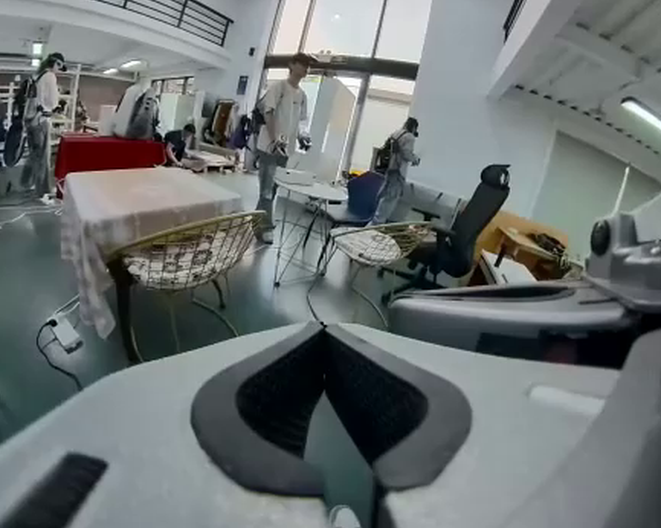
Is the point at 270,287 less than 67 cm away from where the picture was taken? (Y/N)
N.

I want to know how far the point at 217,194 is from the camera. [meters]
~0.905 m.

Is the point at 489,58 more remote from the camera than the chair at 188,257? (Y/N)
Y.

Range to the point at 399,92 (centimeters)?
~320.9 cm.

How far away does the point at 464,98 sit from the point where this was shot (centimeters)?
~263.1 cm.

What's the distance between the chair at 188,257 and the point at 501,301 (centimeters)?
~90.6 cm.

